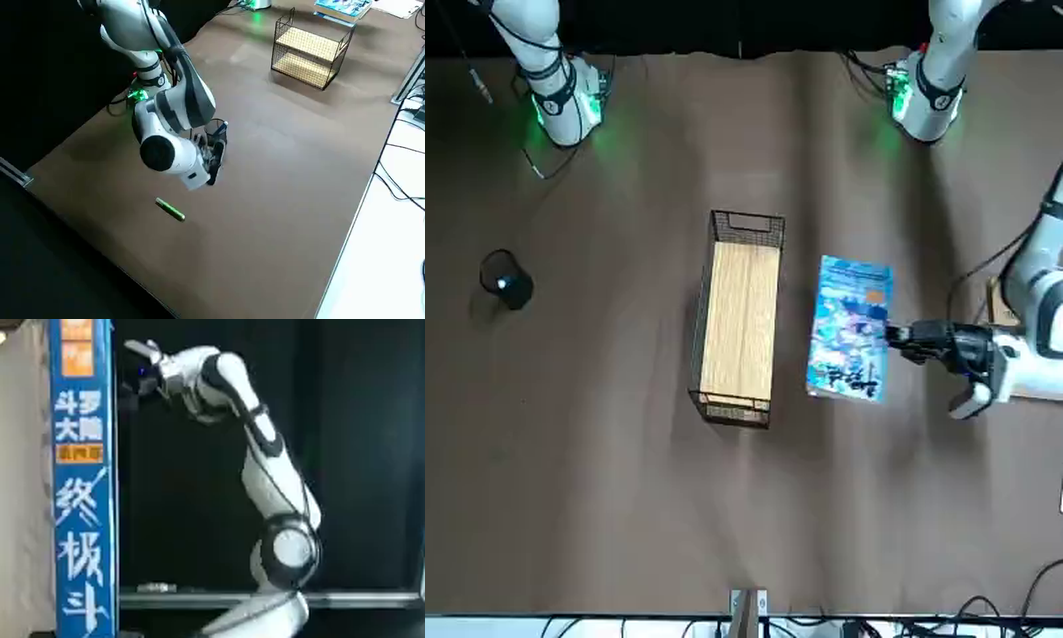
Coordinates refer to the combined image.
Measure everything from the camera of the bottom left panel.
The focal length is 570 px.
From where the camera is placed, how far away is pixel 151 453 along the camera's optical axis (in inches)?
62.30

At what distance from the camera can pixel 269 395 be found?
1.640 meters

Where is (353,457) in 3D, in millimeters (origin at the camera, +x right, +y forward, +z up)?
(396, 1717, 59)

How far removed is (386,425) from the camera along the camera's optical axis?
5.588 feet

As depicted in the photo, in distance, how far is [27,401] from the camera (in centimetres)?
14.6

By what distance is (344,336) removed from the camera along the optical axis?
1621 millimetres

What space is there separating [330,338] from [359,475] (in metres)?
0.402

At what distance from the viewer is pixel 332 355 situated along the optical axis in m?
1.631

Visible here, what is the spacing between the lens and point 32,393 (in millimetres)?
140

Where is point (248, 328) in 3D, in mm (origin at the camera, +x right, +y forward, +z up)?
(96, 1582, 407)

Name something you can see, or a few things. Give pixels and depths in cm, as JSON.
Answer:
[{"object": "book", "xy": [82, 471], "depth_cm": 12.7}]

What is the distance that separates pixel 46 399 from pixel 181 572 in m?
1.588

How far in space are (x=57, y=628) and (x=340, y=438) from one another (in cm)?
162.4

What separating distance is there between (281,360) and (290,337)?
0.066 m

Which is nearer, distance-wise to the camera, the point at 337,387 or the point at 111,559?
the point at 111,559

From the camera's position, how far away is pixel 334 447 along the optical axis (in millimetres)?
1703

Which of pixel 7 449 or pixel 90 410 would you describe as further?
pixel 7 449

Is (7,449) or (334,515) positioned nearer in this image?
(7,449)
